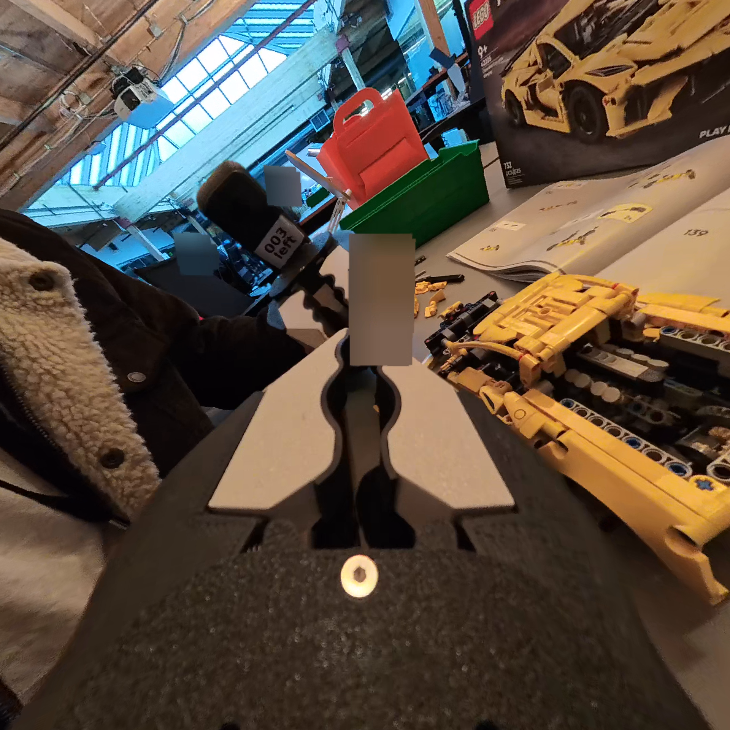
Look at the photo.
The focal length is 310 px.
What's the distance to point 671,395 from the camera position?
(A) 15 cm
(B) 64 cm
(C) 31 cm
=> A
Estimate the camera's range to point 159,85.
(A) 387 cm
(B) 849 cm
=> A
Which of the two, point 57,153 or point 385,463, is further from the camera?
(A) point 57,153
(B) point 385,463
=> A
